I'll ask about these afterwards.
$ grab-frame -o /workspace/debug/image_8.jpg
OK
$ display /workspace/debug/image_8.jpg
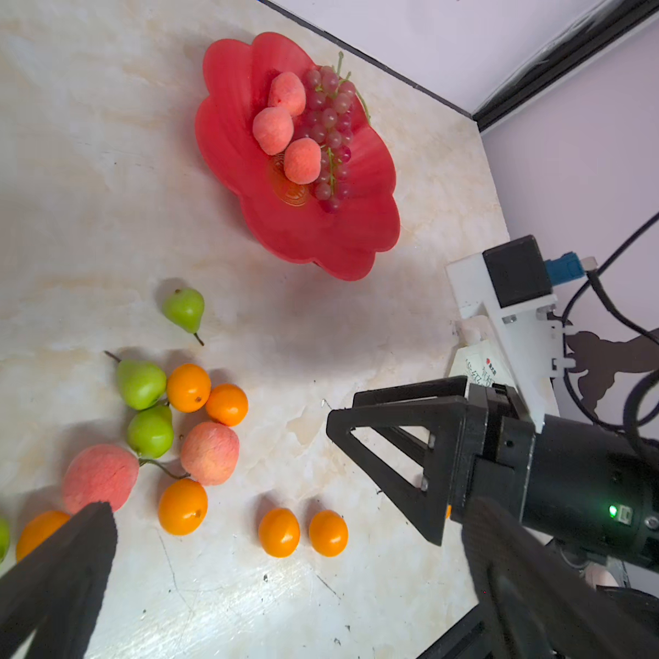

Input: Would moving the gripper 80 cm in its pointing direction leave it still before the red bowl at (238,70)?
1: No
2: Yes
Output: 1
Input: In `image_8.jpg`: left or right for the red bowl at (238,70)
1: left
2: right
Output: 1
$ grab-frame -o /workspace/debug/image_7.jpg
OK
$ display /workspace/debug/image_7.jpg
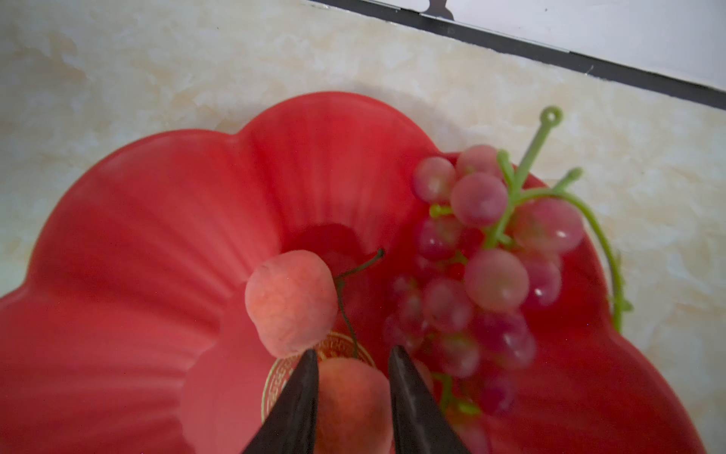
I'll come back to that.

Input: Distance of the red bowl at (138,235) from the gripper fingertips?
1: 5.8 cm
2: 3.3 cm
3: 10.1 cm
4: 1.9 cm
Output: 3
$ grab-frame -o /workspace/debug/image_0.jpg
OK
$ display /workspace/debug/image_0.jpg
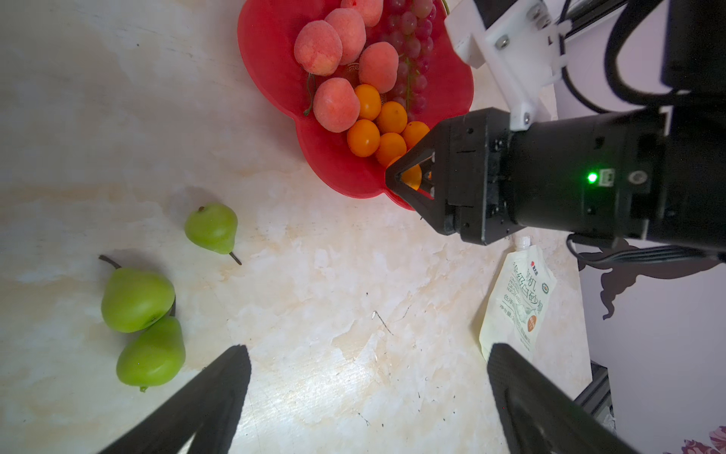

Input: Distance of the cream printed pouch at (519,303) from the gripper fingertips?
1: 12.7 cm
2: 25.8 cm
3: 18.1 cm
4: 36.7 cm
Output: 4
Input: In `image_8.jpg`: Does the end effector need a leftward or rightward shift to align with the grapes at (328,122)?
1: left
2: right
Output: 2
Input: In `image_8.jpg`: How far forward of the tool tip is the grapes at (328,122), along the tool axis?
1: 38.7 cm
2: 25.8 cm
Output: 1
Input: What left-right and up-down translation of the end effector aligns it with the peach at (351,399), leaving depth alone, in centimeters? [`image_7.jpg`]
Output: right 0.0 cm, then down 0.7 cm
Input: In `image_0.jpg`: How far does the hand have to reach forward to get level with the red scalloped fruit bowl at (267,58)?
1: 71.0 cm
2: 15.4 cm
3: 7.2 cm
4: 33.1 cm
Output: 2
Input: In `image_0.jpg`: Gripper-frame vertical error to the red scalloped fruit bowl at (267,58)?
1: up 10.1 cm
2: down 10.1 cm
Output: 1
